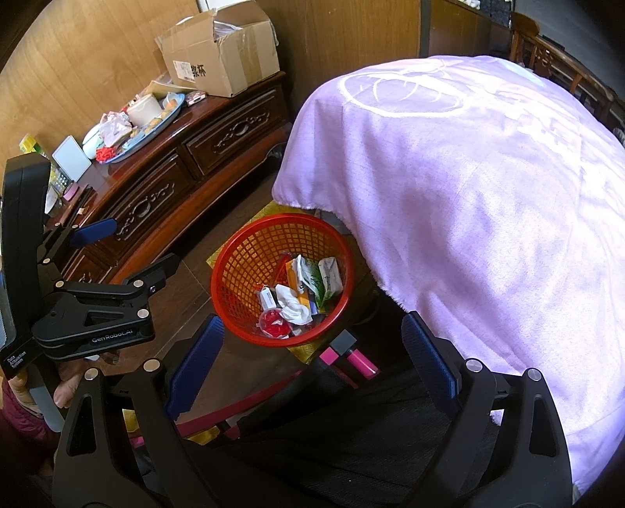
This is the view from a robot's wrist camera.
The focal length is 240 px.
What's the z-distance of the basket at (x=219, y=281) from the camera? 0.342m
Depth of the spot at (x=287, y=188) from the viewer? 0.345m
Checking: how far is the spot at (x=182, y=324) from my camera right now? 0.658m
